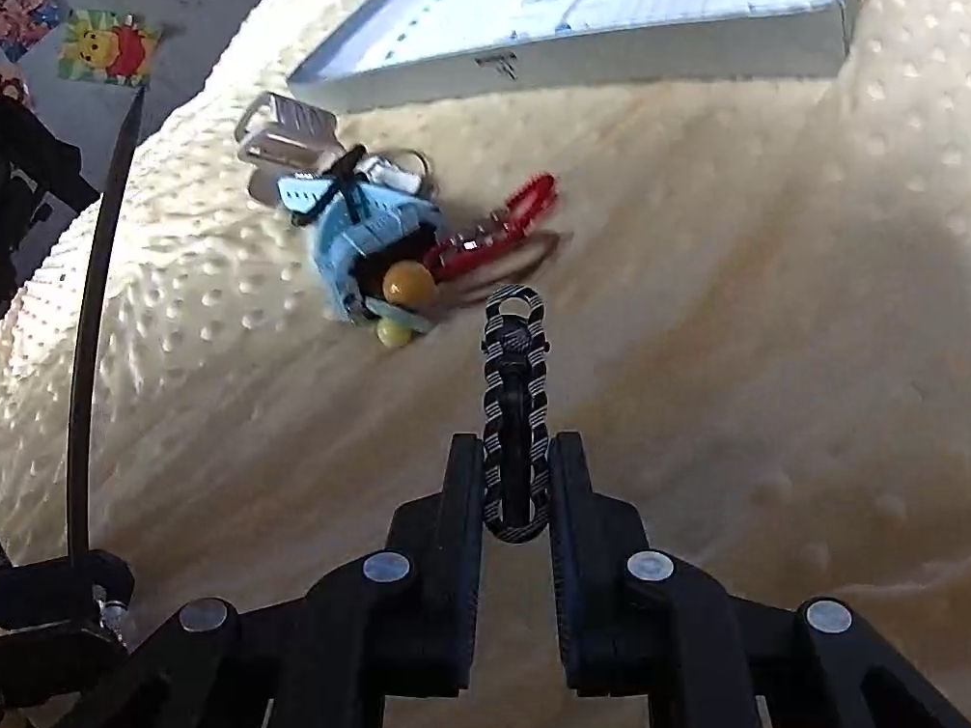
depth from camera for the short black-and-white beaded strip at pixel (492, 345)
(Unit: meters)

About 0.132 m.

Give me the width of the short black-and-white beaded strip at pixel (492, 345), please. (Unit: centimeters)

About 1.3 cm.

